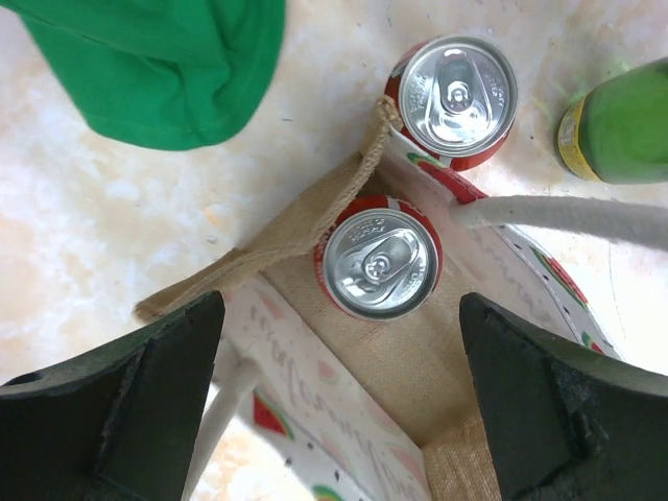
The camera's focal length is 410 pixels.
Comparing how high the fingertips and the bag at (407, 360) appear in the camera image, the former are higher.
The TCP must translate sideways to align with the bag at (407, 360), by 2.0 inches to the right.
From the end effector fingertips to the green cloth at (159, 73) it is 8.7 inches.
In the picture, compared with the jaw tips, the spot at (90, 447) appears lower.
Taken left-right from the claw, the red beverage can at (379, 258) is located 0.7 inches to the right.
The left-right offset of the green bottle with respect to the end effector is 6.0 inches to the right.
